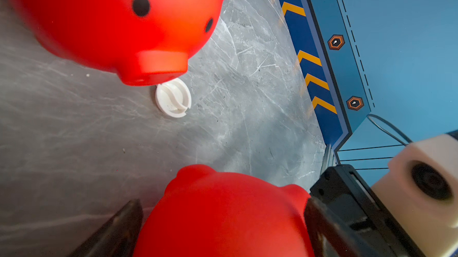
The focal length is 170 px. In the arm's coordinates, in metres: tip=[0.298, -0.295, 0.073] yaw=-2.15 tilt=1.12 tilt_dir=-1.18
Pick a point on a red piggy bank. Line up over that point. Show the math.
Red piggy bank: pixel (223, 219)
Spot straight below the gripper: (224, 208)
Gap right in the image ~ -0.018 m
Gap up in the image ~ -0.001 m
Image right, in the arm's axes = (cos(yaw), sin(yaw)) = (cos(-2.15), sin(-2.15)) = (-0.547, -0.837)
Image up, in the arm's axes = (-sin(yaw), cos(yaw)) = (0.837, -0.547)
Move = gap right * image right + gap up * image up = -0.018 * (-0.547, -0.837) + (-0.001) * (0.837, -0.547) = (0.009, 0.016) m
Goal = tip + move = (0.298, -0.295) + (0.009, 0.016) = (0.307, -0.279) m
Distance to move = sqrt(0.009**2 + 0.016**2) = 0.018 m
Lined up before the move (within 0.02 m)? 0.018 < 0.02, so yes
